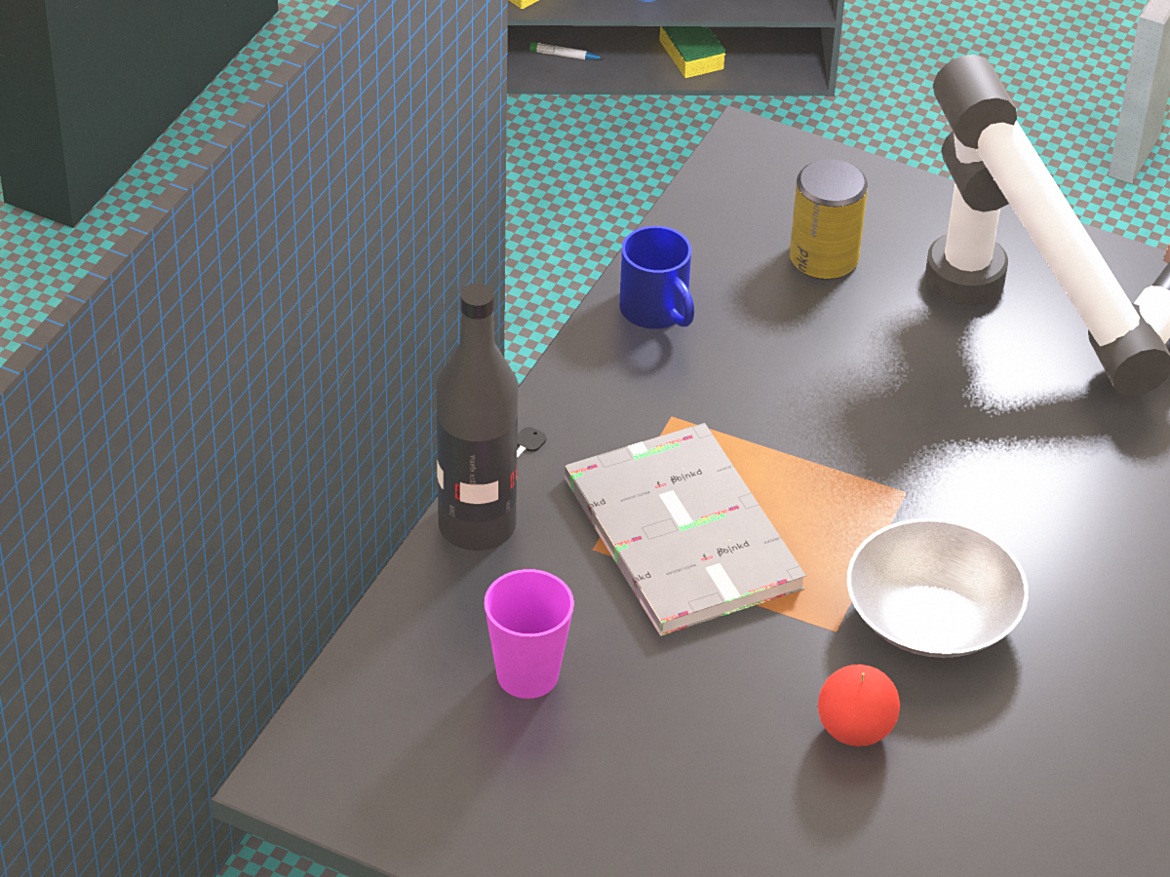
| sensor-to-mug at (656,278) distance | 10.2ft |
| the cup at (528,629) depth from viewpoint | 9.3ft |
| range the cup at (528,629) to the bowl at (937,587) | 1.3ft |
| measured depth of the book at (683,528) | 9.6ft |
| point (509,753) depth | 9.1ft |
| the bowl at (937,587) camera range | 9.6ft |
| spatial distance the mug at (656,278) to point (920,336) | 0.9ft |
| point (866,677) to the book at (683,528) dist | 0.9ft |
